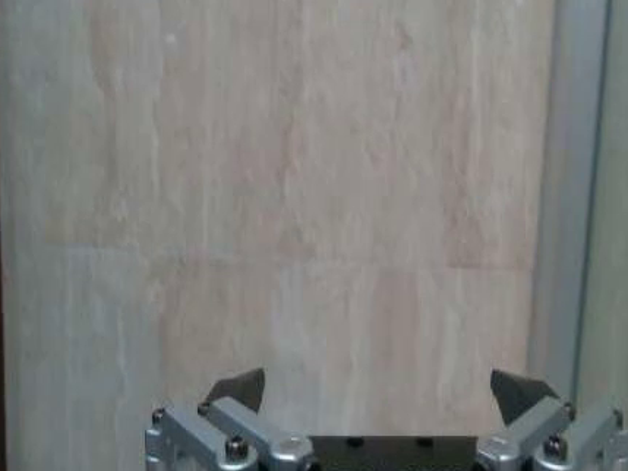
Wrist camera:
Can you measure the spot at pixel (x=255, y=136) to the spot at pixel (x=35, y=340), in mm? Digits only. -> 246
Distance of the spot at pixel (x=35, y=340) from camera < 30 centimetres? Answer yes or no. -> no
